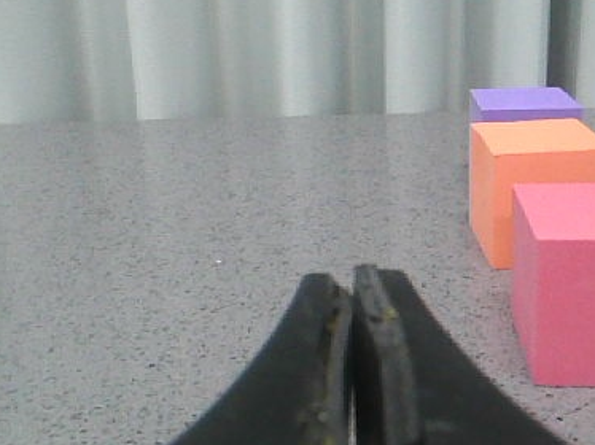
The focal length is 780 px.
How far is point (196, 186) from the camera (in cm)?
53.9
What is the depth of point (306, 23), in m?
0.697
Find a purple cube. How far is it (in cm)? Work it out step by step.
Location: (536, 102)
Endpoints: (471, 104), (581, 104)
Size in the image = 581 - 471 = 110 px
Real size ≈ 6.6 cm
Distance = focal length × real size / size in the image = 780 × 6.6 / 110 = 46.8 cm
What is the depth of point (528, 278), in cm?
30.3
